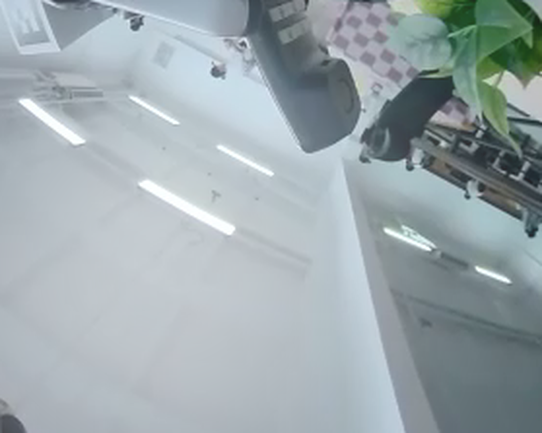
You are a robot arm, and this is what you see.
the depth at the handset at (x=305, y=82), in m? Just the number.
0.14
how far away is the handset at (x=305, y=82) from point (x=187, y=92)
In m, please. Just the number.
6.73
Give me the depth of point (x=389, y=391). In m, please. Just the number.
1.44
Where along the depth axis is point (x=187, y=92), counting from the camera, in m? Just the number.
6.10
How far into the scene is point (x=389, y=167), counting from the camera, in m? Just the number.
5.41
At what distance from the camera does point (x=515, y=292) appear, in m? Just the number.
5.41
